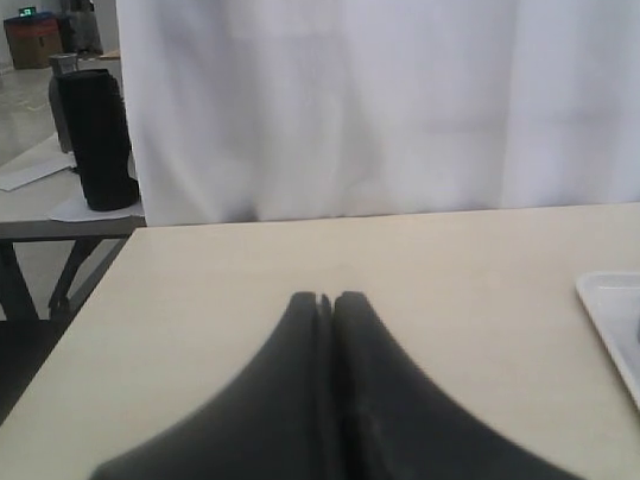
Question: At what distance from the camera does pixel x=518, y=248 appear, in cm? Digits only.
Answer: 59.5

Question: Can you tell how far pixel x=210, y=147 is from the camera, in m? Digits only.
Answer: 0.645

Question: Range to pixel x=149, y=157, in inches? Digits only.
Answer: 25.6

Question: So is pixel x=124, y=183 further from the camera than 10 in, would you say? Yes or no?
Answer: Yes.

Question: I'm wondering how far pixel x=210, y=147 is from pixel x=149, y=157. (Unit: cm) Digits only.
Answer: 7.0

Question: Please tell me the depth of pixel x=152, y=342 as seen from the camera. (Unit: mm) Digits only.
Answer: 500

